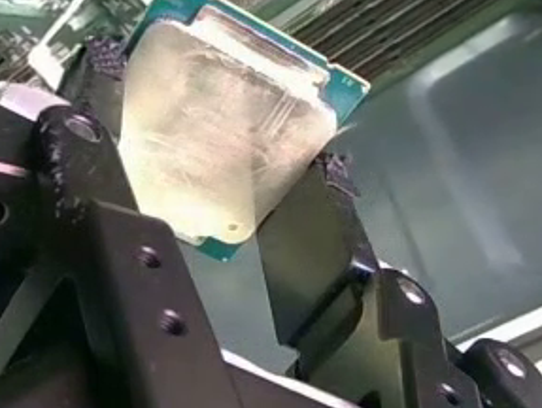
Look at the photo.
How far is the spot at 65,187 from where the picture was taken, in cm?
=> Roughly 9.4 cm.
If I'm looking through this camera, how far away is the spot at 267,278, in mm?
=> Roughly 149 mm.
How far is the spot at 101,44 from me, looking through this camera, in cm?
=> Roughly 13.8 cm.
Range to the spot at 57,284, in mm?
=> Roughly 89 mm.
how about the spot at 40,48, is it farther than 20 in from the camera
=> No.
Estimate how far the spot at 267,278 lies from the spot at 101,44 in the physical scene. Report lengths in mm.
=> Roughly 55 mm.
